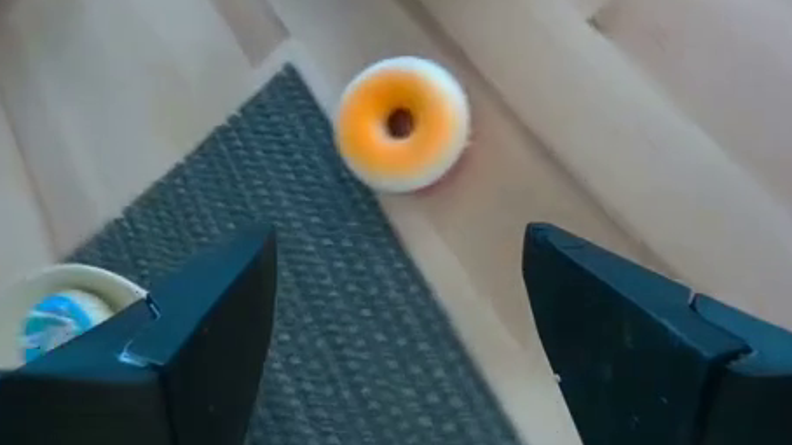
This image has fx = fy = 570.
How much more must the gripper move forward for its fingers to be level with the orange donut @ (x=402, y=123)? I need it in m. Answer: 0.101 metres
